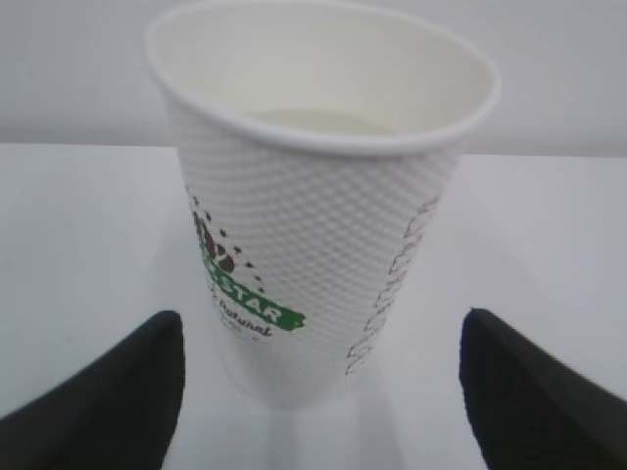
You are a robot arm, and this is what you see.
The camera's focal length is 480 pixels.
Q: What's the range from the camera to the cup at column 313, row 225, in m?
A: 0.100 m
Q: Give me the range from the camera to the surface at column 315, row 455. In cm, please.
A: 15.4 cm
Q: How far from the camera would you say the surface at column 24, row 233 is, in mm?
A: 225 mm
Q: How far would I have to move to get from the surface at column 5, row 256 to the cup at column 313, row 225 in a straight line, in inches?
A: 6.9 in
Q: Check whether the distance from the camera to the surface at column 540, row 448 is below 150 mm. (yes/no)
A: Yes
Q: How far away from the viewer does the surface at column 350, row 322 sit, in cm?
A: 13.1 cm
